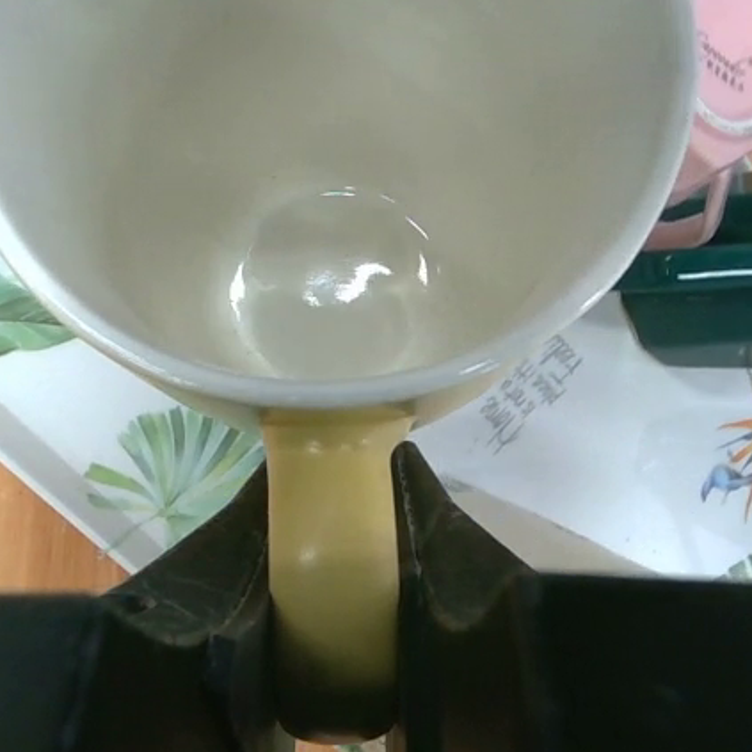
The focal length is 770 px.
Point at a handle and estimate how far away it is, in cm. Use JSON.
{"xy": [335, 557], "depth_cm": 8.6}
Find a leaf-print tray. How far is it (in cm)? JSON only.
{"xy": [617, 445], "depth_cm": 34.5}
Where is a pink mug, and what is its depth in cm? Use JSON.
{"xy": [744, 20], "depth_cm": 20.6}
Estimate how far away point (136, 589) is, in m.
0.080
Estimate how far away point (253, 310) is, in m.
0.162
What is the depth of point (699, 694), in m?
0.032
